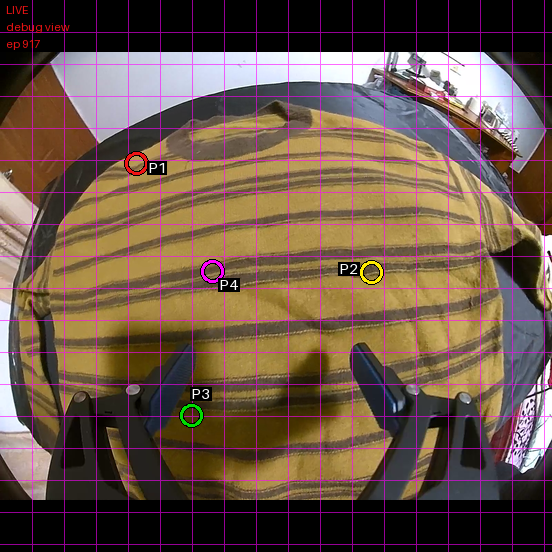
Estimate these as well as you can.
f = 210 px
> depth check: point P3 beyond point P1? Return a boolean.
False
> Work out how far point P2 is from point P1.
13.3 inches.
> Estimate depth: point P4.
6.7 inches.
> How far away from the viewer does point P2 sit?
6.3 inches.
